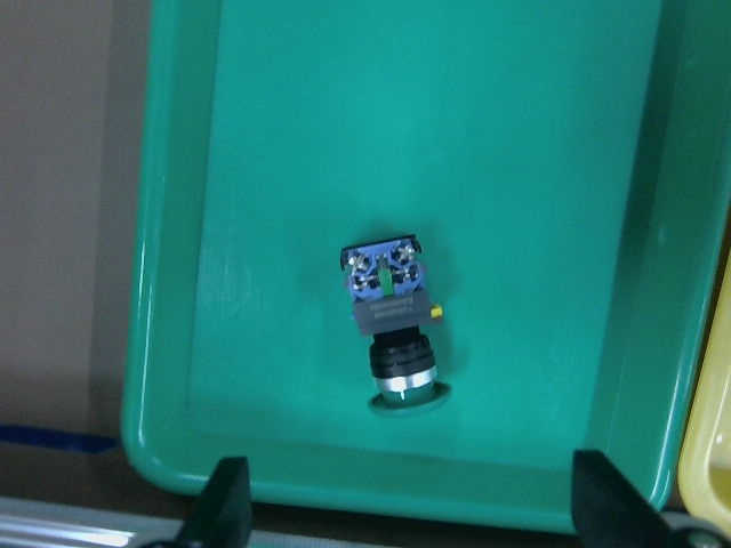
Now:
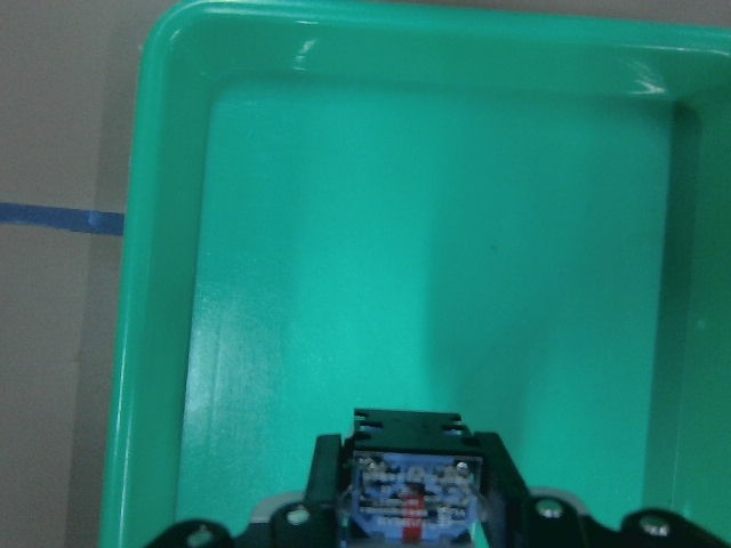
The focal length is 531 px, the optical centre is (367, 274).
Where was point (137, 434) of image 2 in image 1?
[170, 132]
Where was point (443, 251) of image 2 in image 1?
out of view
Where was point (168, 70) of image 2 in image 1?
out of view
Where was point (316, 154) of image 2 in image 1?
out of view
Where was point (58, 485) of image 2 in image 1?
[88, 202]
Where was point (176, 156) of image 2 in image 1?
out of view
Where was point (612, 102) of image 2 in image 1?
out of view
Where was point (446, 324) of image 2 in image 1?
[462, 54]
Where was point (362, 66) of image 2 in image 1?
out of view
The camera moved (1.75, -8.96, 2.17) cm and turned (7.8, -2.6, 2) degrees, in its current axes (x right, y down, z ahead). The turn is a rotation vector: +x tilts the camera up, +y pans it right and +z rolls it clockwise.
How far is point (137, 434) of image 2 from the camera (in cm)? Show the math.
Match in image 1: (170, 132)
Lens distortion: small
With the camera's turn undone = (170, 132) rotated by (-7.8, 2.6, -2) degrees = (198, 215)
Parallax in y = 215 − 434 = -219 px
Pixels from centre = 215 − 274 = -59 px
Depth = (focal length × move down − pixels from centre × move ahead) / parallax = (531 × (-8.96) − (-59) × 2.17) / (-219) = (-4757.76 − (-128.03)) / (-219) = -4629.73 / (-219) = 21.1 cm
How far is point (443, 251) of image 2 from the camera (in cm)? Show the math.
Match in image 1: out of view, so can't triangulate
Depth by eye ≈ 22.9 cm
